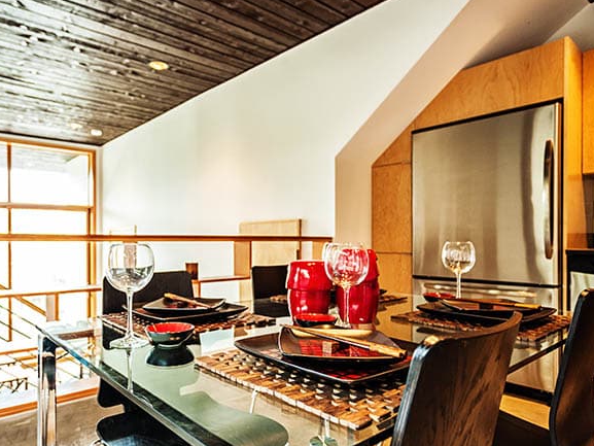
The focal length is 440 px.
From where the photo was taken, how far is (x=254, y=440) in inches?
21.9

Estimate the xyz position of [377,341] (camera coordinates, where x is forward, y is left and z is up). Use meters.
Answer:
(0.94, -0.16, -0.25)

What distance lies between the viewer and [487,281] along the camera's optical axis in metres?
2.90

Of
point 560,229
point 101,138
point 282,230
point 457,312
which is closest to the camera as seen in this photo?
point 457,312

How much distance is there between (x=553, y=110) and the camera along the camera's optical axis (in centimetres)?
269

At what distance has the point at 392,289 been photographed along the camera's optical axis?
336cm

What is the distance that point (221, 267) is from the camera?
4281mm

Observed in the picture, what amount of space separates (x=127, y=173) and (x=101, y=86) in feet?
6.34

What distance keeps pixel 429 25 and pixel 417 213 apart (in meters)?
1.19

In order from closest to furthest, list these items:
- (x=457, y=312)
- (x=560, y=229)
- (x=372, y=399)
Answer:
(x=372, y=399), (x=457, y=312), (x=560, y=229)

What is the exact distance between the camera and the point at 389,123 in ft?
10.3

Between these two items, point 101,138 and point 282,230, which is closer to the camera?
point 282,230

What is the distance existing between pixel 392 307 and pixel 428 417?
1.13 meters

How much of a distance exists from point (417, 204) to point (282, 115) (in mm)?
1290

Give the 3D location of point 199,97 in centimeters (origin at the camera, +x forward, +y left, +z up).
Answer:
(460, 104, 132)

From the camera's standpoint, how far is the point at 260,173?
3.82 meters

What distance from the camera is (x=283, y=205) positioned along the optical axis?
3.57 meters

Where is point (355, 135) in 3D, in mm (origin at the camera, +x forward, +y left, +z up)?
(3070, -383, 589)

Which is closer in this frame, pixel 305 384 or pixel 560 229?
pixel 305 384

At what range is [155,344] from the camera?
97cm

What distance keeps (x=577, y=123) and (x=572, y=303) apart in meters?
1.05

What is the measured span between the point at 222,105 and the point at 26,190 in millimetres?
3625
